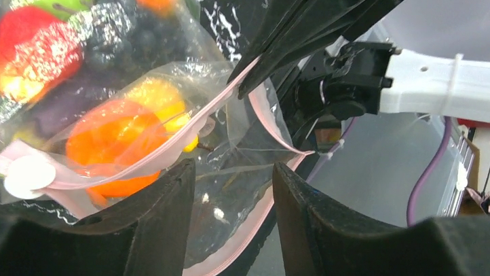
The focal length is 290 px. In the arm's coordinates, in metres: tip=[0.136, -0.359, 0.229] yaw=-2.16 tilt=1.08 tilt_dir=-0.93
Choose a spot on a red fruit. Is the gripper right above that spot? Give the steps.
Red fruit: pixel (37, 58)
Going straight down, the gripper lands at: (133, 164)
Error right in the picture ≈ -0.092 m
Error up in the picture ≈ 0.077 m
Picture right, in the arm's axes = (cos(yaw), sin(yaw)) = (cos(-2.16), sin(-2.16)) = (-0.556, -0.831)
Picture up, in the arm's axes = (-sin(yaw), cos(yaw)) = (0.831, -0.556)
Move = error right * picture right + error up * picture up = -0.092 * (-0.556, -0.831) + 0.077 * (0.831, -0.556) = (0.115, 0.034) m
Target = tip + move = (0.136, -0.359) + (0.115, 0.034) = (0.251, -0.325) m
Length of the move = sqrt(0.115^2 + 0.034^2) = 0.120 m
Lined up (within 0.02 m)? 0.120 >= 0.02, so no
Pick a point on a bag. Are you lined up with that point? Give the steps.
Bag: pixel (141, 49)
Going straight down, the gripper lands at: (133, 164)
Error right in the picture ≈ -0.018 m (measured in the arm's xy plane; from this camera angle, the point appears right of the landing spot)
Error up in the picture ≈ 0.100 m
Picture right, in the arm's axes = (cos(yaw), sin(yaw)) = (cos(-2.16), sin(-2.16)) = (-0.556, -0.831)
Picture up, in the arm's axes = (-sin(yaw), cos(yaw)) = (0.831, -0.556)
Move = error right * picture right + error up * picture up = -0.018 * (-0.556, -0.831) + 0.100 * (0.831, -0.556) = (0.093, -0.041) m
Target = tip + move = (0.136, -0.359) + (0.093, -0.041) = (0.229, -0.400) m
Length of the move = sqrt(0.093^2 + (-0.041)^2) = 0.102 m
Lined up (within 0.02 m)? 0.102 >= 0.02, so no
